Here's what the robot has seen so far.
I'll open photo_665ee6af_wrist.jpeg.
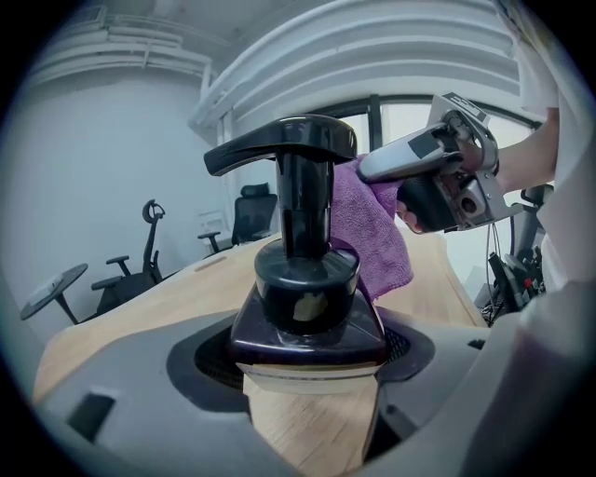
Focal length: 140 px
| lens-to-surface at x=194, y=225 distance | 62.6 inches |
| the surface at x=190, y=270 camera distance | 14.8 inches |
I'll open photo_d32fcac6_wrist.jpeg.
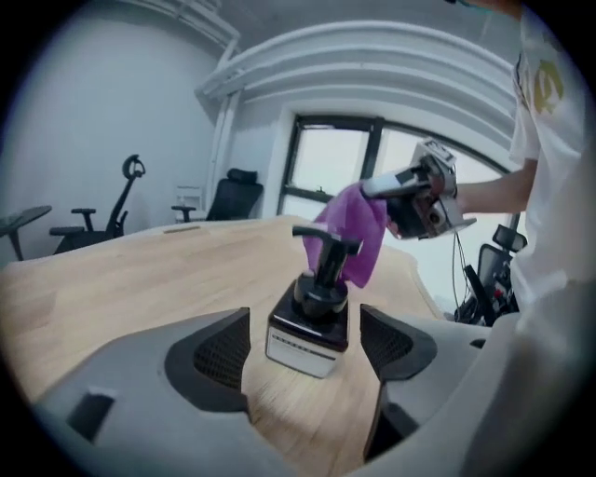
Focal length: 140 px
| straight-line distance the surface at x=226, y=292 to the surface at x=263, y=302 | 2.2 inches |
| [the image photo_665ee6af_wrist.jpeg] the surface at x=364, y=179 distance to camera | 4.4 inches |
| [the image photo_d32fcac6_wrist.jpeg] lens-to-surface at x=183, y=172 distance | 52.5 inches |
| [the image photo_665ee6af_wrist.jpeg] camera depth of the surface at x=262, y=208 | 55.9 inches |
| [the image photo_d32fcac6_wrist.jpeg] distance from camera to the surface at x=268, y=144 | 50.4 inches |
